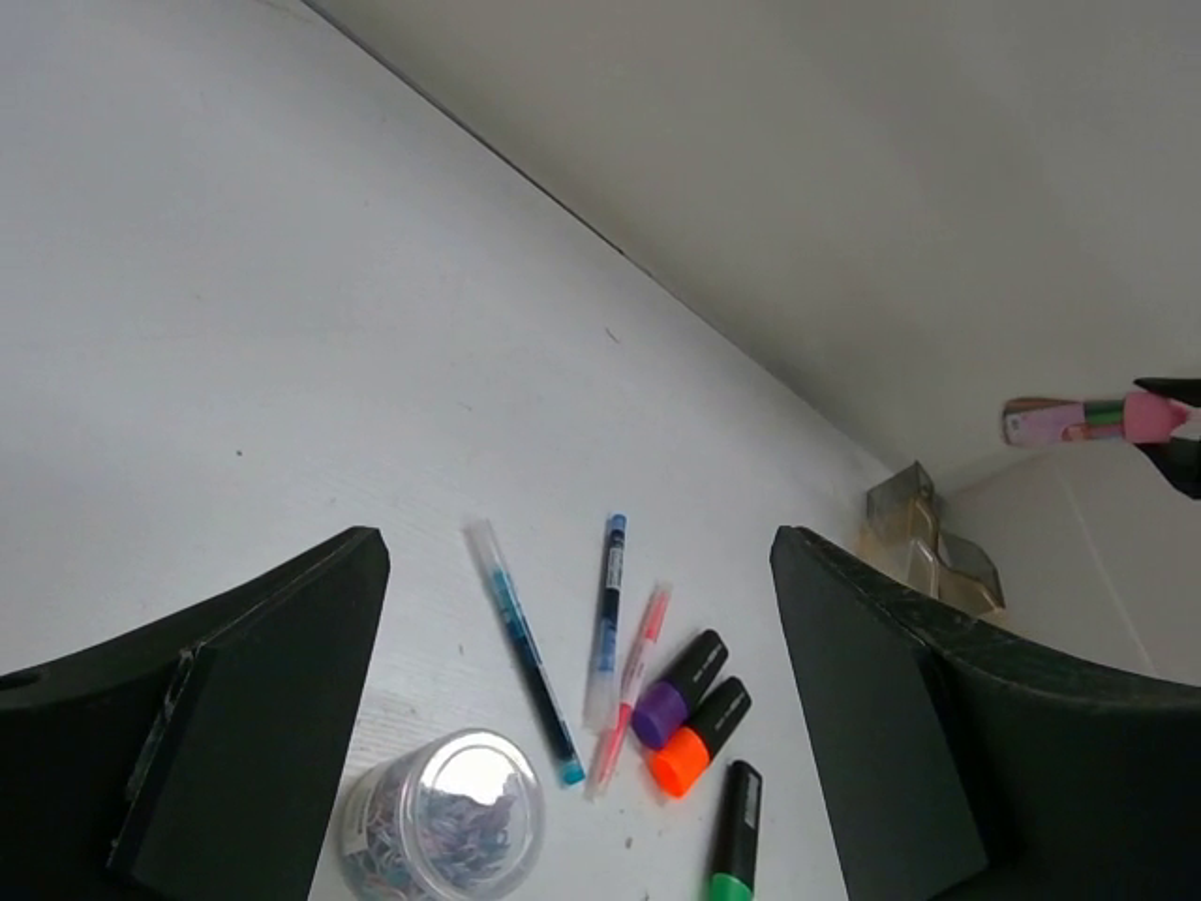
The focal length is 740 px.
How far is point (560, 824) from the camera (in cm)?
34.6
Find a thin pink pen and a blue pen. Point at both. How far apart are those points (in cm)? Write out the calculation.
Thin pink pen: at (657, 609), depth ≈ 46.4 cm
Blue pen: at (481, 539), depth ≈ 39.3 cm
Offset across the image ≈ 11.2 cm
Depth offset = 46.4 − 39.3 = 7.1 cm
Total distance = √(offset across the image² + depth offset²) = √(11.2² + 7.1²) = 13.3 cm
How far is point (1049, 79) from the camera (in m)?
0.570
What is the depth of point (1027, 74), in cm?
56.6
